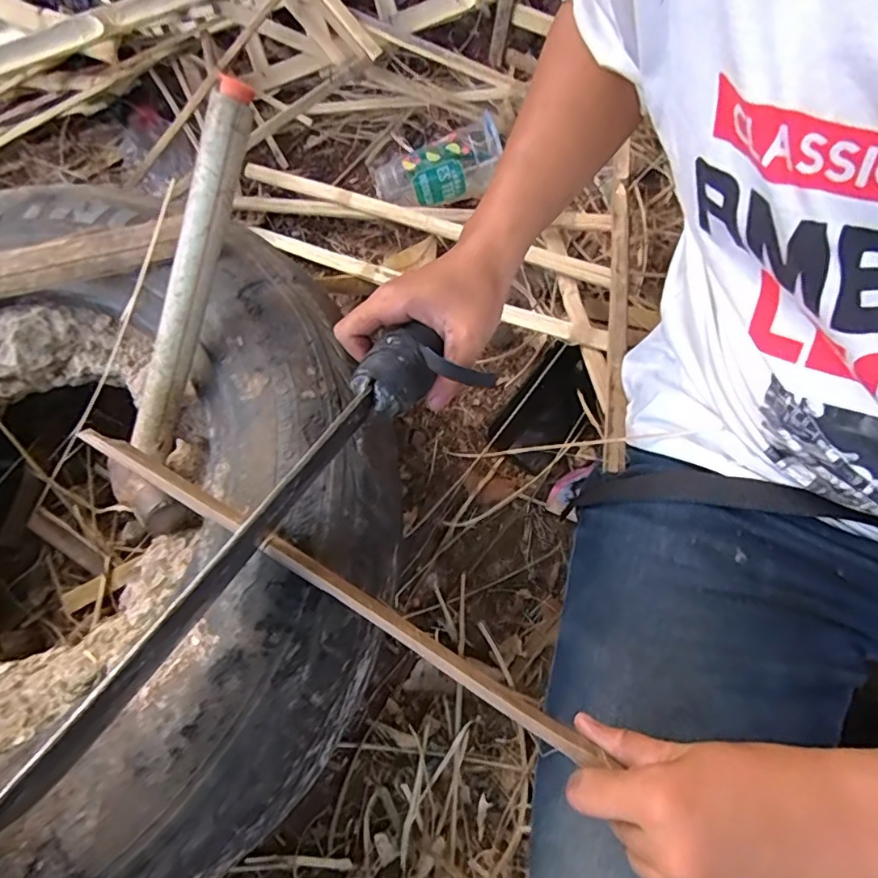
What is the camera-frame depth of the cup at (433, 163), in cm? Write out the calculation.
Edges: (377, 196), (500, 137)
Actual span across the view ≈ 16.4 cm
Apparent span = √((500 − 377)² + (196 − 137)²) = 136 px
Focal length ≈ 560 px
Distance = focal length × actual span ÷ apparent span = 560 × 16.4 ÷ 136 = 67.5 cm
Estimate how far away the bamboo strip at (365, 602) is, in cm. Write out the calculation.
Edges: (91, 430), (602, 765)
Actual span across the view ≈ 33.8 cm
Apparent span = √((602 − 91)² + (765 − 430)²) = 611 px
Distance = focal length × actual span ÷ apparent span = 560 × 33.8 ÷ 611 = 31.0 cm
